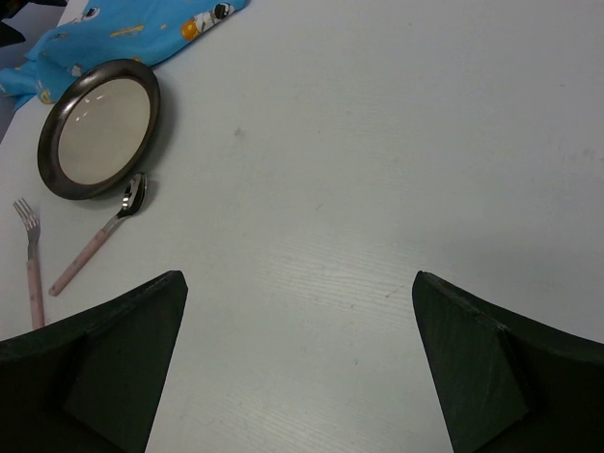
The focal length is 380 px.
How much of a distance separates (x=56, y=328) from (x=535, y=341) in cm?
10.5

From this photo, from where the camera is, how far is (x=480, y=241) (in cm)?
34.7

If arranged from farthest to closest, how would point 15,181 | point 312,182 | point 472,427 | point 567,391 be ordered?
point 15,181, point 312,182, point 472,427, point 567,391

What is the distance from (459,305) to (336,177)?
321 millimetres

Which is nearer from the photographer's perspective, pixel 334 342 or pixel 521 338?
pixel 521 338

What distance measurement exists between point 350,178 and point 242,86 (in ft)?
0.689

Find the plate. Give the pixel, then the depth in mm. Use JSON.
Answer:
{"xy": [99, 127], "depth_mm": 574}

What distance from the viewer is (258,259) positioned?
42.0 cm

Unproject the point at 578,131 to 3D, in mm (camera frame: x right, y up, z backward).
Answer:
(255, 87, -350)

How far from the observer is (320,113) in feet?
1.472

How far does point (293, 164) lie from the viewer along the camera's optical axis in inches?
17.32

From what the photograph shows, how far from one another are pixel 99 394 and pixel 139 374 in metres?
0.021

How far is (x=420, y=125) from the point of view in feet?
1.316

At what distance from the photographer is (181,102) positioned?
0.533 m

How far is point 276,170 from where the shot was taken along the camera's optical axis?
1.462 ft

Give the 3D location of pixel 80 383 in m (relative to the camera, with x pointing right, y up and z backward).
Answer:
(-0.047, -0.033, -0.079)

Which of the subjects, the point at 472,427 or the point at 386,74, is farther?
the point at 386,74

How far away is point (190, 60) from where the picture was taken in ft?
1.813
